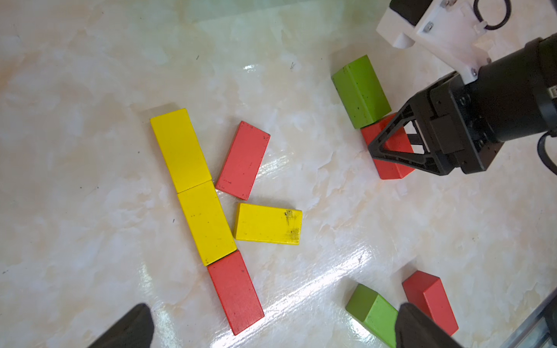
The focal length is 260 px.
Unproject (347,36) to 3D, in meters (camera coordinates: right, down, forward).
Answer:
(0.077, -0.145, 0.288)

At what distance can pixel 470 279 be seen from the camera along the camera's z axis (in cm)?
33.1

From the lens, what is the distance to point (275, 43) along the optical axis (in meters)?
0.258

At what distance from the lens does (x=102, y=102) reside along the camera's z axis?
0.672 ft

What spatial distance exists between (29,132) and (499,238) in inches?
20.66

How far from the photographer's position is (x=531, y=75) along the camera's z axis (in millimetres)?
156

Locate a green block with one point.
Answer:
(360, 91)

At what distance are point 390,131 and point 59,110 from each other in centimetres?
27.8

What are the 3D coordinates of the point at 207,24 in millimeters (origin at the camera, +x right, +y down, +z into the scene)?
(-66, -130, 236)

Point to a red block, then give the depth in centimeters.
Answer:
(393, 171), 26.6 centimeters

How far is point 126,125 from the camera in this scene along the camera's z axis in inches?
8.26

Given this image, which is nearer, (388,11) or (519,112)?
(519,112)

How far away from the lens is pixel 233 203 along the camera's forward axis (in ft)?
0.769

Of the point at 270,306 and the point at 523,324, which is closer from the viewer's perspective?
the point at 270,306

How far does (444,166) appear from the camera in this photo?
8.05 inches

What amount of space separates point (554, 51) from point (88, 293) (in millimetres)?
342

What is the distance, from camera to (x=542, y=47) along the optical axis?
0.155 meters

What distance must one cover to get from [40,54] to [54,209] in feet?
0.364

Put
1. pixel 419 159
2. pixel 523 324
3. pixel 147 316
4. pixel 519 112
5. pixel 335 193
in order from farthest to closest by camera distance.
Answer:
pixel 523 324
pixel 335 193
pixel 419 159
pixel 519 112
pixel 147 316
